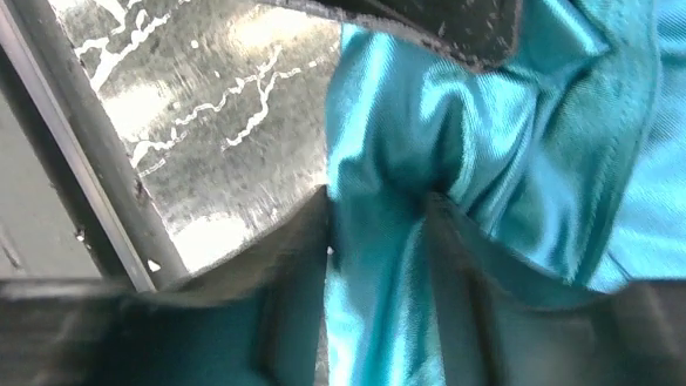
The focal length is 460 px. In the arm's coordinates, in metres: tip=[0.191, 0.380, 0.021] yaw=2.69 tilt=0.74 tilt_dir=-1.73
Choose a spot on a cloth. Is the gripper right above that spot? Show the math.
Cloth: at (595, 156)
Going straight down, the gripper lands at: (374, 200)
Gap right in the picture ≈ 0.065 m
Gap up in the picture ≈ 0.017 m
Picture right, in the arm's axes = (cos(yaw), sin(yaw)) = (cos(2.69), sin(2.69)) = (-0.900, 0.436)
Picture up, in the arm's axes = (-sin(yaw), cos(yaw)) = (-0.436, -0.900)
Move = gap right × picture right + gap up × picture up = 0.065 × (-0.900, 0.436) + 0.017 × (-0.436, -0.900) = (-0.066, 0.013) m
Target = tip + move = (0.191, 0.380) + (-0.066, 0.013) = (0.125, 0.393) m
Length of the move = √((-0.066)² + 0.013²) = 0.067 m
Lined up (within 0.02 m)? 0.067 ≥ 0.02, so no
